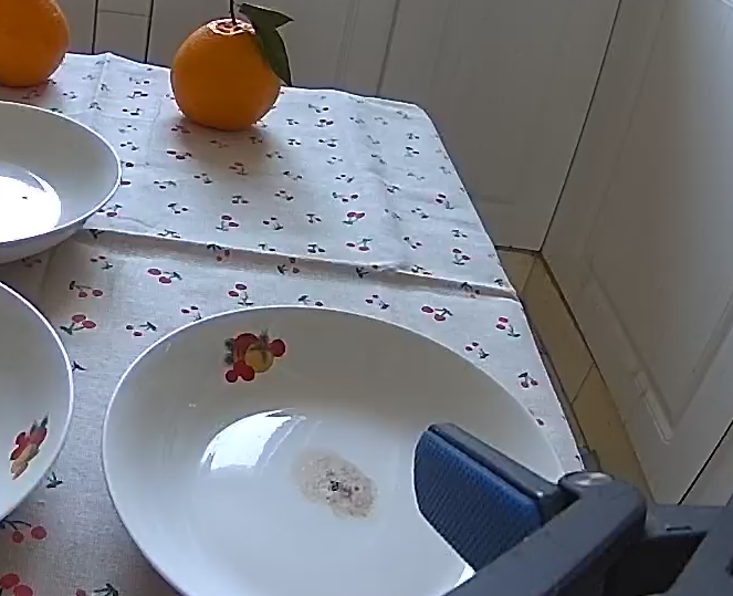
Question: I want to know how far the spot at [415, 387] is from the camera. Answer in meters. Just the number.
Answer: 0.375

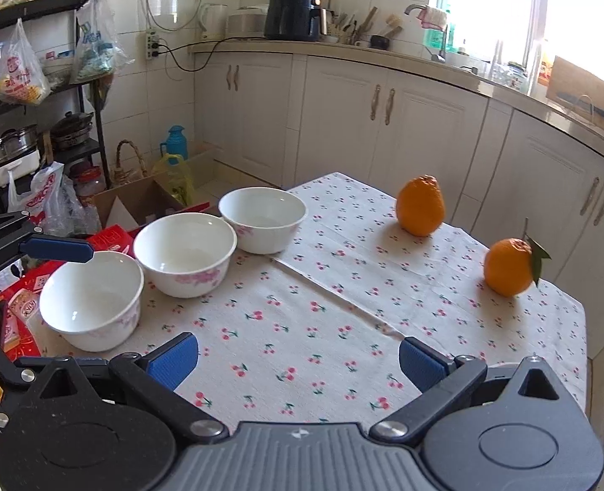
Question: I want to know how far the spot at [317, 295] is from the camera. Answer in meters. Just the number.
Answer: 0.350

